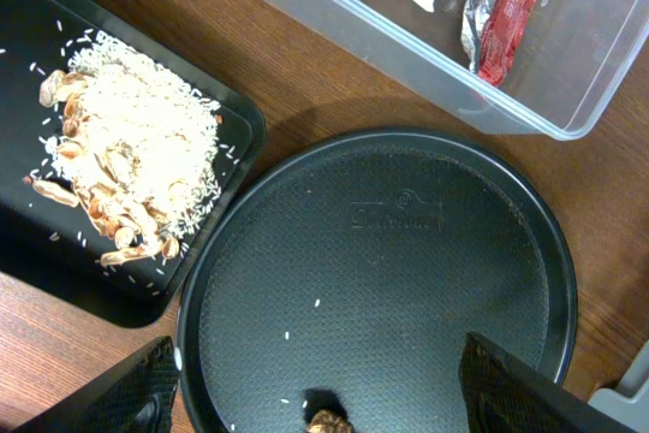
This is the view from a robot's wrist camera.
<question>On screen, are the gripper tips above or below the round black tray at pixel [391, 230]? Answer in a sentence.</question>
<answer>In the camera image, the gripper tips are below the round black tray at pixel [391, 230].</answer>
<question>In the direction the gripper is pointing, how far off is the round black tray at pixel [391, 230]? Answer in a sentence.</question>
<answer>The forward offset of the round black tray from the gripper's fingertips along the gripper's pointing direction is 23.3 cm.</answer>
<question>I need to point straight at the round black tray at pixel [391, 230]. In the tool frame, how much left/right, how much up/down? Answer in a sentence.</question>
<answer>The sideways and vertical offset from the gripper's axis to the round black tray at pixel [391, 230] is 6.1 cm right and 8.9 cm down.</answer>
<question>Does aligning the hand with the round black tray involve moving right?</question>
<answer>Yes.</answer>
